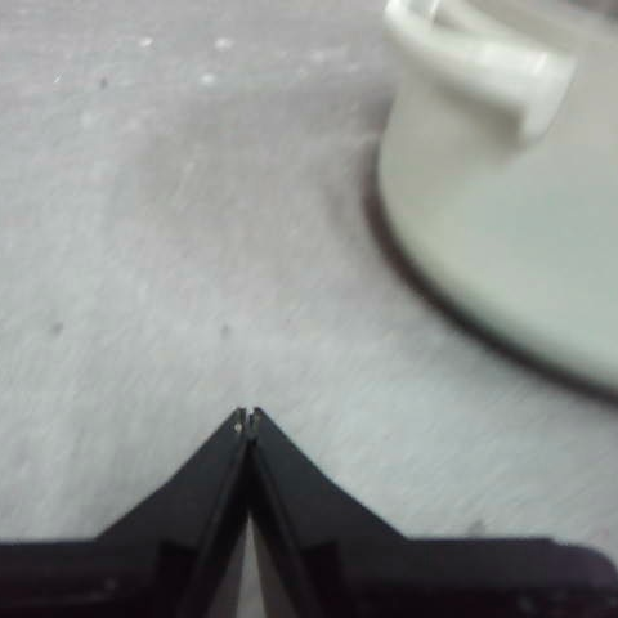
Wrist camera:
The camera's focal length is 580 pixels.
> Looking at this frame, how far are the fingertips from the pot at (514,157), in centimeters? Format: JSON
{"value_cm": 14.2}
